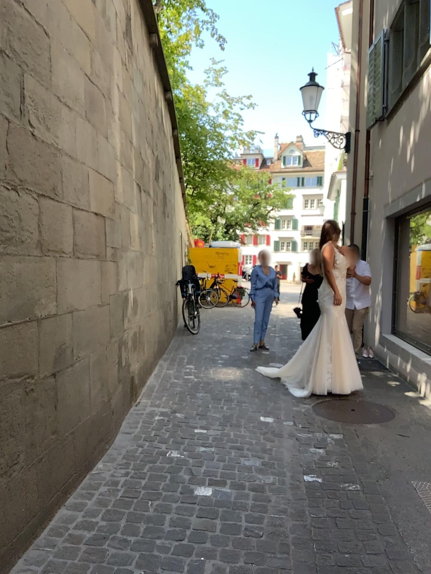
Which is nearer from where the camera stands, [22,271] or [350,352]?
[22,271]

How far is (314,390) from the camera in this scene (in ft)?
16.0

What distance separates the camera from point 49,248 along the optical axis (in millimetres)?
2441

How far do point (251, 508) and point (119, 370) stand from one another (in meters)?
1.61

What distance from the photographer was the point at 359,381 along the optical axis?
4.88 metres

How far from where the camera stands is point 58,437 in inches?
98.7

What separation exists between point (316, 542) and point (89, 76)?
3027 millimetres

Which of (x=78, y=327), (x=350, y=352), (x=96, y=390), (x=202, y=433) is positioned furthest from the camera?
(x=350, y=352)

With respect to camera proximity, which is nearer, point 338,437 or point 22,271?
point 22,271

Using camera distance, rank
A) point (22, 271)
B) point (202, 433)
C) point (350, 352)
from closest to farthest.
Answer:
point (22, 271) → point (202, 433) → point (350, 352)

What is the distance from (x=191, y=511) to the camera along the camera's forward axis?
99.3 inches

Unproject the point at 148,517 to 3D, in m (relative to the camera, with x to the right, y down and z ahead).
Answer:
(-0.35, 1.18, 2.44)

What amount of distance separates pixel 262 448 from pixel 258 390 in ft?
5.13

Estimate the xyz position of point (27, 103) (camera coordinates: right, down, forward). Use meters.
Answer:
(-0.88, -0.85, 2.24)

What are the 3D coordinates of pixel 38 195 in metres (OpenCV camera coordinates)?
(-0.86, -0.44, 2.33)

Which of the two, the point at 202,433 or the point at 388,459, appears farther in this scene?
the point at 202,433

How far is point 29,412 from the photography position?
7.24 ft

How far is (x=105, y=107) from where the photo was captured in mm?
3469

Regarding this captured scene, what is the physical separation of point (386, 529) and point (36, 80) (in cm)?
280

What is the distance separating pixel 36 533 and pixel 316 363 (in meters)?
3.26

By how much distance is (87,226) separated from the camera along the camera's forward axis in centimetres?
301

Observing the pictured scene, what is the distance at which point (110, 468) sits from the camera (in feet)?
9.70

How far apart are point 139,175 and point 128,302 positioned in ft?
4.59
